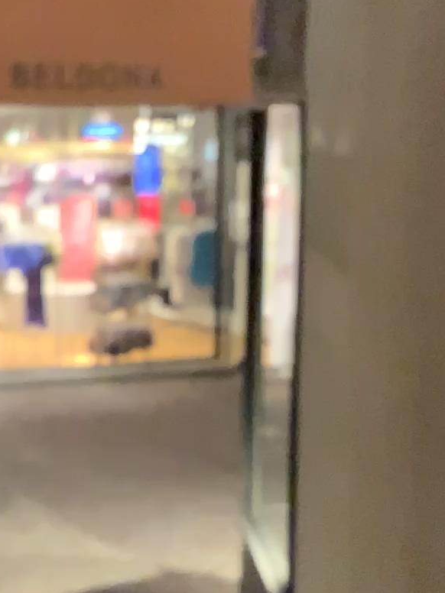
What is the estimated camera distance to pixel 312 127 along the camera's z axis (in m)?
2.80

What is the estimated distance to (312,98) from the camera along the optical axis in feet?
9.11

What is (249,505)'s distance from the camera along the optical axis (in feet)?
13.5

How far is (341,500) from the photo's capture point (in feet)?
8.78

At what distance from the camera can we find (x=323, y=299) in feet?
9.32

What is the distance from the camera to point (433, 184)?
6.48 feet
